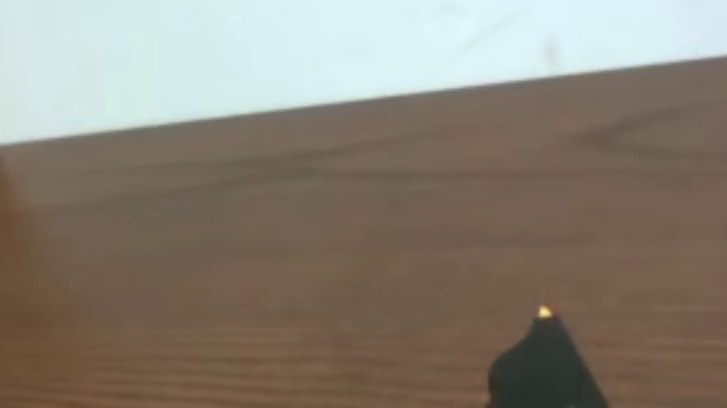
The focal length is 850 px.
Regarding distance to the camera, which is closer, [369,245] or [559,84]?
[369,245]

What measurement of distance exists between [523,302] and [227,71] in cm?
35.9

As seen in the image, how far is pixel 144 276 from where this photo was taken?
1.633 ft

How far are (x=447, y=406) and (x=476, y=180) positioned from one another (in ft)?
0.626

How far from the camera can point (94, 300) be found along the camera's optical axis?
484 millimetres

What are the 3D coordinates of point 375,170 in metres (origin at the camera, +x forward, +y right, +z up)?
(0.554, 0.006, 0.021)

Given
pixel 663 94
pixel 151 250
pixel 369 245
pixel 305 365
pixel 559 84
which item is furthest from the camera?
pixel 559 84

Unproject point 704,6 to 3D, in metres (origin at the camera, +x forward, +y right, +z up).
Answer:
(0.578, 0.214, 0.125)

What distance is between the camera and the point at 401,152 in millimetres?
569

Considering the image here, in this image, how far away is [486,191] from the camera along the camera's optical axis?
0.501 metres

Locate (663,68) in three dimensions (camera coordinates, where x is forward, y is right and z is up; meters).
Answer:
(0.592, 0.194, 0.088)

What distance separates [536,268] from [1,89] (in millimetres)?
529

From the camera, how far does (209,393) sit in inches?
15.35

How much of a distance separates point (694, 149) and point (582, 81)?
126mm

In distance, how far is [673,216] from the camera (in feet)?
1.454

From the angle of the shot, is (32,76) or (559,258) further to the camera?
(32,76)

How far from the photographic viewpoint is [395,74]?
2.117 feet

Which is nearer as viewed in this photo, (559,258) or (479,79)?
(559,258)

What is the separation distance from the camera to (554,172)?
19.83 inches

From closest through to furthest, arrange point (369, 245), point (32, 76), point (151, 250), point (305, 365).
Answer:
point (305, 365)
point (369, 245)
point (151, 250)
point (32, 76)

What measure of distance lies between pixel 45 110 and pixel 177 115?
0.430ft

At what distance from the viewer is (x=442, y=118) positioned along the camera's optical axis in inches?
23.58

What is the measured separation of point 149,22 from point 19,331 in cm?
29.5
